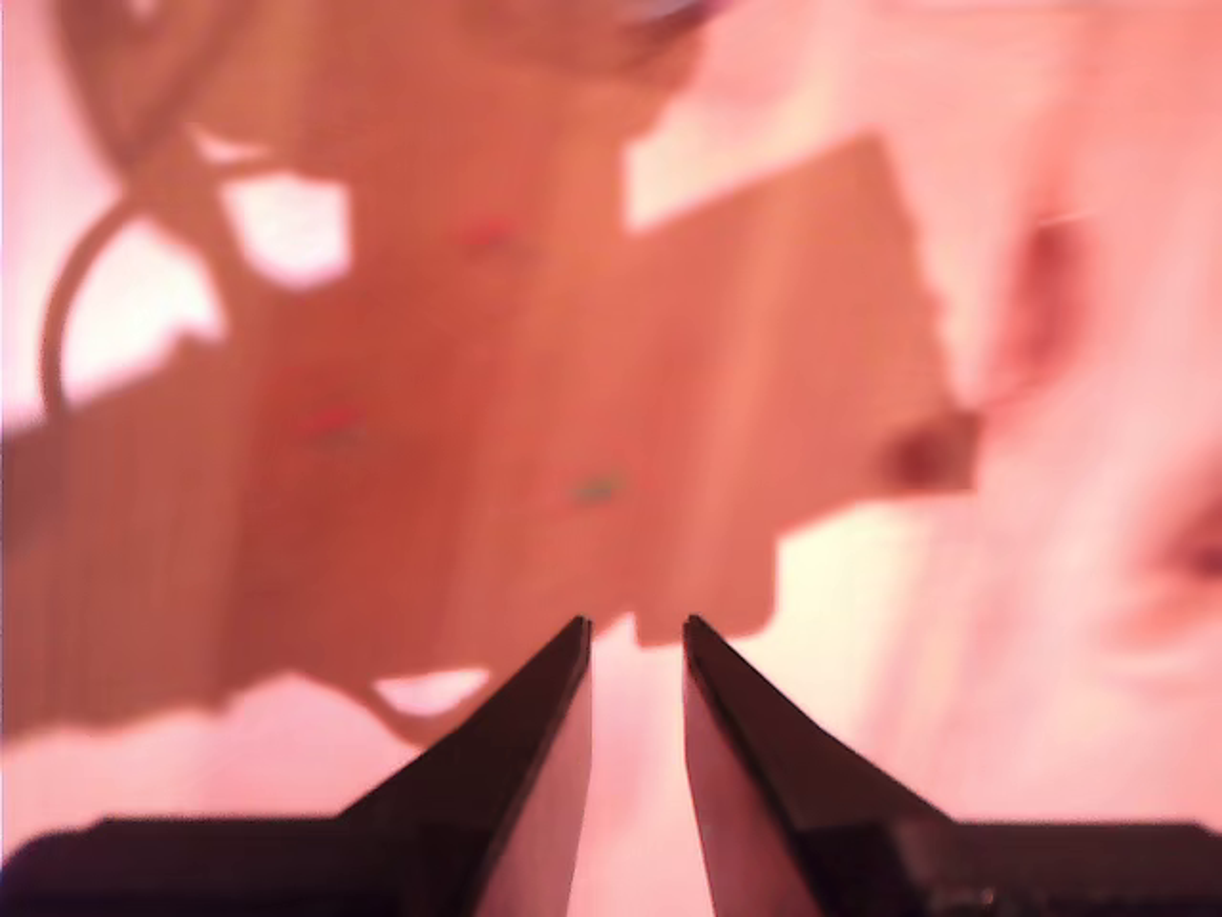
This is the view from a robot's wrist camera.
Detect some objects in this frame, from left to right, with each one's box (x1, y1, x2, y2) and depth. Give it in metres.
1. small red object: [462, 218, 516, 248]; 0.158 m
2. small green object: [577, 476, 622, 504]; 0.173 m

